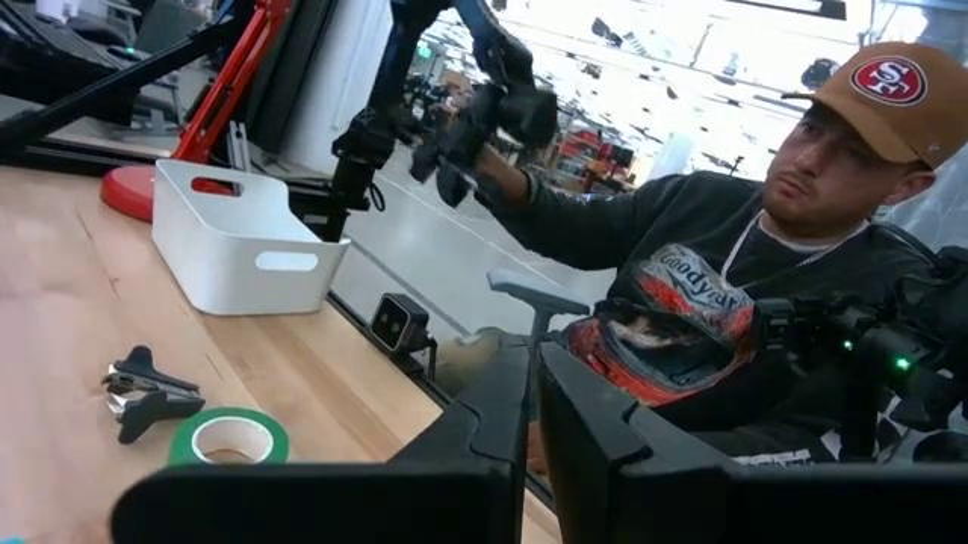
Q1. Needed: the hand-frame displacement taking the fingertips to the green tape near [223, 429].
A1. Left by 0.172 m; down by 0.132 m; forward by 0.149 m.

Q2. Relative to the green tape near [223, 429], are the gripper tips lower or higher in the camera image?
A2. Higher.

